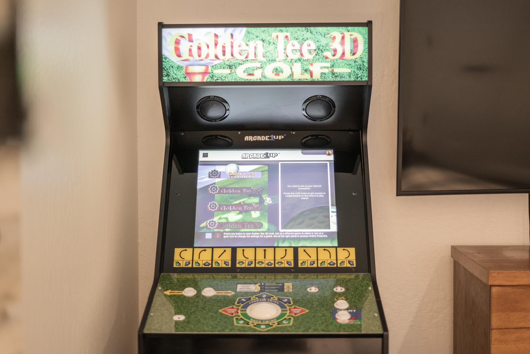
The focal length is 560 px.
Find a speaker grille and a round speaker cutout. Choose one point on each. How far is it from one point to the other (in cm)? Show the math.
Speaker grille: at (318, 107), depth ~ 133.1 cm
Round speaker cutout: at (213, 108), depth ~ 133.1 cm
Offset across the image ~ 24.7 cm
Depth offset = 133.1 - 133.1 = 0.0 cm
Straight-line distance = sqrt(offset across the image**2 + depth offset**2) = sqrt(24.7**2 + 0.0**2) = 24.7 cm
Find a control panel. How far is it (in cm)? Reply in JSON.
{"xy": [264, 303], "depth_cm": 111.7}
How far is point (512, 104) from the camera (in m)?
1.430
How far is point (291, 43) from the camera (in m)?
1.259
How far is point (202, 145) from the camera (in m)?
1.354
